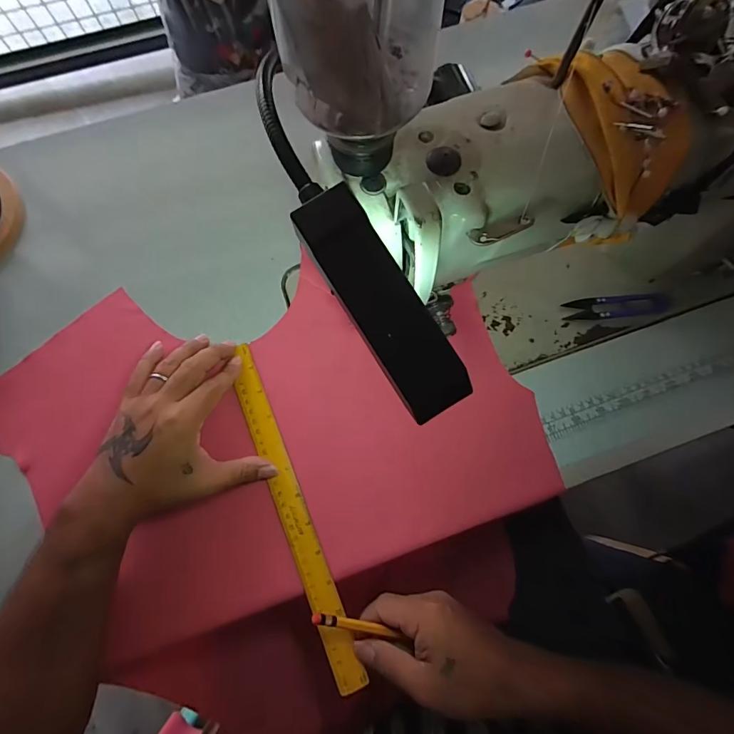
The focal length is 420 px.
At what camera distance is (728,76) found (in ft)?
0.67

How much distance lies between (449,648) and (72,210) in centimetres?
178.3

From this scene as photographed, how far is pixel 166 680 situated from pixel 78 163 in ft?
5.34

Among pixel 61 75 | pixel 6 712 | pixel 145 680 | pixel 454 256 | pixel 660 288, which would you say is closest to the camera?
pixel 454 256

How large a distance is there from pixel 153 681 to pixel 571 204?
1.589ft

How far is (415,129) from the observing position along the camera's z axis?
8.39 inches

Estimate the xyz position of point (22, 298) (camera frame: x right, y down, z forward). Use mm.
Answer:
(-1220, -244, 1477)

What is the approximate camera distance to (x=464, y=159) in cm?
20.7

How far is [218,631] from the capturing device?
38.8 centimetres

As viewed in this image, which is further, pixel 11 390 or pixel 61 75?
pixel 61 75

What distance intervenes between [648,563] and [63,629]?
0.81m

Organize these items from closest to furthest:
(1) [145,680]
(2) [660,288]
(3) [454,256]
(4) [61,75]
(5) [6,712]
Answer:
(3) [454,256] → (5) [6,712] → (1) [145,680] → (2) [660,288] → (4) [61,75]

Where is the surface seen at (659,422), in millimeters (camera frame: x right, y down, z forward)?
(270, 51, 385)

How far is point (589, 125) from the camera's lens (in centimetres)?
21.0

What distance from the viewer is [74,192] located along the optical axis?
4.768 feet

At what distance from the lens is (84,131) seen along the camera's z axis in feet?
4.50

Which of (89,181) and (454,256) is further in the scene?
(89,181)

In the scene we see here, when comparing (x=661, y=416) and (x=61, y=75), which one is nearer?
(x=661, y=416)

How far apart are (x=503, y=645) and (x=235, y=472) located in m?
0.25

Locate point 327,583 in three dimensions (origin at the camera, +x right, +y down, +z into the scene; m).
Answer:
(-0.033, 0.182, 0.352)

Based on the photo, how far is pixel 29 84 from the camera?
1373 millimetres

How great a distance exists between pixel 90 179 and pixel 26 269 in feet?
1.29

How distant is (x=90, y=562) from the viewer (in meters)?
0.31
